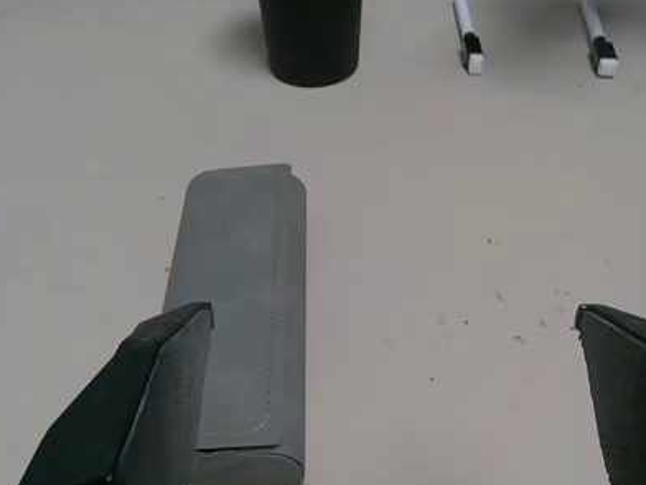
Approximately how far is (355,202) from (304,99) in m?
0.105

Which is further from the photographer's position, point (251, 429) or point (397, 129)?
point (397, 129)

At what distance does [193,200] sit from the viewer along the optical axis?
30.4 cm

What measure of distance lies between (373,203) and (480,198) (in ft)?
0.184

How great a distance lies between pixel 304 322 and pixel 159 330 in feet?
0.552

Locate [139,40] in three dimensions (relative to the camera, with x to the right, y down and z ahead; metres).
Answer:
(-0.132, -0.145, 0.481)

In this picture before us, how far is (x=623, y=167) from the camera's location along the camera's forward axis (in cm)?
35.1

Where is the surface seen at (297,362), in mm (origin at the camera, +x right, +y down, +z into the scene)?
(-10, 47, 253)

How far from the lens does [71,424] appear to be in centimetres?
8.4

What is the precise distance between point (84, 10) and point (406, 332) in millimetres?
395

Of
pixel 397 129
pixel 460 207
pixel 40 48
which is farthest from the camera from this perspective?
pixel 40 48

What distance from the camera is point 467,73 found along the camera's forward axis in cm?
43.0

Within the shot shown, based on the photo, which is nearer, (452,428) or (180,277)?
(452,428)

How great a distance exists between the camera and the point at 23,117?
0.413m

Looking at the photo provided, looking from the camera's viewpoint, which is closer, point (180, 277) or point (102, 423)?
point (102, 423)

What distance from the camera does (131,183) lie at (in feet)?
1.185

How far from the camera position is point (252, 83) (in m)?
0.432

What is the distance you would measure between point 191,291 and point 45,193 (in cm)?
14.4

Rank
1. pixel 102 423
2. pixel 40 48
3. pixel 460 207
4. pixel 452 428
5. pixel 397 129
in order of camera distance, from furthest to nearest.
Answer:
pixel 40 48 → pixel 397 129 → pixel 460 207 → pixel 452 428 → pixel 102 423

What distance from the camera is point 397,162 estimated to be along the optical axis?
1.193ft

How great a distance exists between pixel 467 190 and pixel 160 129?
187 mm

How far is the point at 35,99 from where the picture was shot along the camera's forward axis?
0.429m

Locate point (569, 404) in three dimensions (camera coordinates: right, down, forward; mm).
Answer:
(96, 63, 245)
